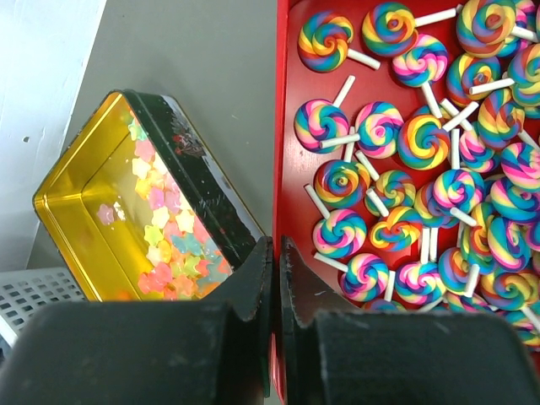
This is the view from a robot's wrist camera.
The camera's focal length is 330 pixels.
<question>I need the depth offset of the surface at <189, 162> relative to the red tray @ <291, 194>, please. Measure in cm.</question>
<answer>8.3</answer>
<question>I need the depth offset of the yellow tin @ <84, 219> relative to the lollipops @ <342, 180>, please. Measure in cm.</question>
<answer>18.8</answer>
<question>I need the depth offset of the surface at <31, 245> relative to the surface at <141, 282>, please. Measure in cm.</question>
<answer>8.7</answer>
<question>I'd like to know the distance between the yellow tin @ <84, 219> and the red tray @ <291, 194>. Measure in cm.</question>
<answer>28.1</answer>
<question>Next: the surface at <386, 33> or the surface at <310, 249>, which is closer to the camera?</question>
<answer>surface at <386, 33></answer>
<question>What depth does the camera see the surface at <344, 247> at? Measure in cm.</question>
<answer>16.9</answer>
